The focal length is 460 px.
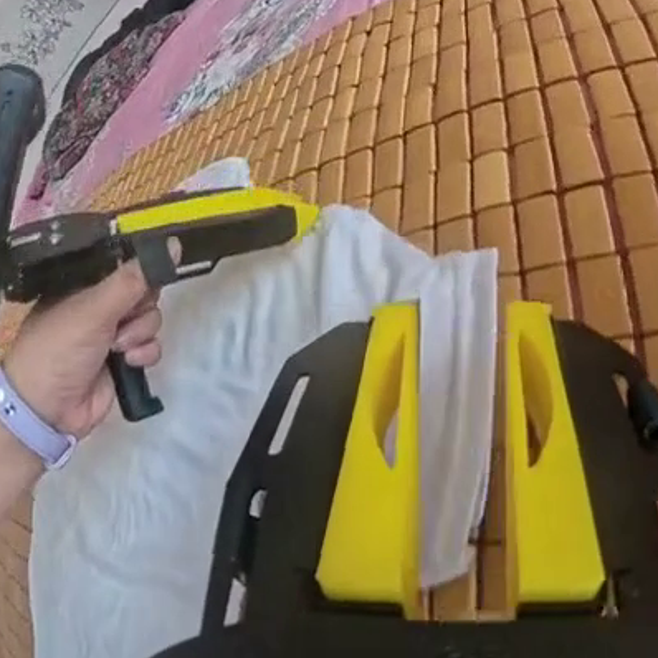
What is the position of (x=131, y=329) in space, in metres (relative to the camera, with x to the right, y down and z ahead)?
(-0.107, 0.001, 0.245)

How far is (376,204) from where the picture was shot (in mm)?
270

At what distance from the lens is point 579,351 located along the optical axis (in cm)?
8.5

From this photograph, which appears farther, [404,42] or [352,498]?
[404,42]

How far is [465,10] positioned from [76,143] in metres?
0.946

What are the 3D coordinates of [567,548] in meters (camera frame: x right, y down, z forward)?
(0.033, 0.033, 0.057)

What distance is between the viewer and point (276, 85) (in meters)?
0.425

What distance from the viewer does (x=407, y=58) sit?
12.02 inches

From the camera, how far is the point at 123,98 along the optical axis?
2.823 ft

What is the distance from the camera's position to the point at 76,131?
94.5 centimetres

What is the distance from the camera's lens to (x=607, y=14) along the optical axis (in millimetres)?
203

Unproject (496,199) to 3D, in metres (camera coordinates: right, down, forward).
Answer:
(0.081, -0.065, 0.212)

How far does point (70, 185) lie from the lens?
2.901ft

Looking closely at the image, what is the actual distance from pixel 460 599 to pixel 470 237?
0.165m

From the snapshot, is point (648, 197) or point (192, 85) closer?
point (648, 197)

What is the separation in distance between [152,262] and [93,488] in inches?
10.65

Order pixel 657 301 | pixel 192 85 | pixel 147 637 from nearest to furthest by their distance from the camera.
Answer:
pixel 657 301 < pixel 147 637 < pixel 192 85

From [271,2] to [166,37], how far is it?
1.445 ft

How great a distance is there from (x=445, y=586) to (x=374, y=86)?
12.54 inches

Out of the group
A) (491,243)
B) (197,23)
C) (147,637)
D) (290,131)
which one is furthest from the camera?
(197,23)

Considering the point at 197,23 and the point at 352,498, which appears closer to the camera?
the point at 352,498

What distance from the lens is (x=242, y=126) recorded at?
17.19 inches

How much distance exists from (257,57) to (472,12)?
0.997 feet
